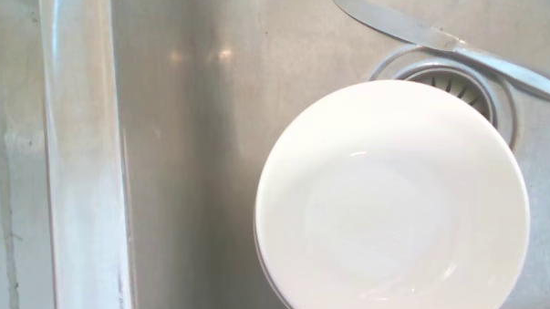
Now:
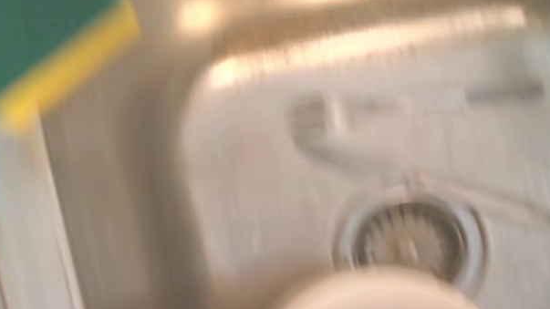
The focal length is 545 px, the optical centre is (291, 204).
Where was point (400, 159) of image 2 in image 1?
[435, 24]
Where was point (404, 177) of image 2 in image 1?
[437, 42]
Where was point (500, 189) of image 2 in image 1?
[534, 65]
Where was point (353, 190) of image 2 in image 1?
[385, 49]
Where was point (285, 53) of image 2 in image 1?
out of view
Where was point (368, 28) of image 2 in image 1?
out of view
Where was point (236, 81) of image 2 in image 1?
out of view
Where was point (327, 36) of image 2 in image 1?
out of view
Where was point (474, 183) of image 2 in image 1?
[508, 56]
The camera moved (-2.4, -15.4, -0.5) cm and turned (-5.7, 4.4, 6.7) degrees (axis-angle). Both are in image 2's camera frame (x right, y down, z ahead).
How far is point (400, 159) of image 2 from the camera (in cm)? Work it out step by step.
In image 1: (435, 24)
Lens distortion: small
Corrected for the turn = (435, 24) rotated by (5.7, -4.4, -6.7) degrees = (370, -49)
Shift in y = -49 − 159 = -208 px
Pixels from centre = -49 − 204 = -253 px
Depth = (focal length × move down − pixels from centre × move ahead) / shift = (545 × (-15.4) − (-253) × (-0.5)) / (-208) = (-8393 − 126.5) / (-208) = -8519.5 / (-208) = 41.0 cm
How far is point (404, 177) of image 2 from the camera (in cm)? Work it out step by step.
In image 1: (437, 42)
Lens distortion: small
Corrected for the turn = (437, 42) rotated by (5.7, -4.4, -6.7) degrees = (374, -30)
Shift in y = -30 − 177 = -207 px
Pixels from centre = -30 − 204 = -234 px
Depth = (focal length × move down − pixels from centre × move ahead) / shift = (545 × (-15.4) − (-234) × (-0.5)) / (-207) = (-8393 − 117) / (-207) = -8510 / (-207) = 41.1 cm
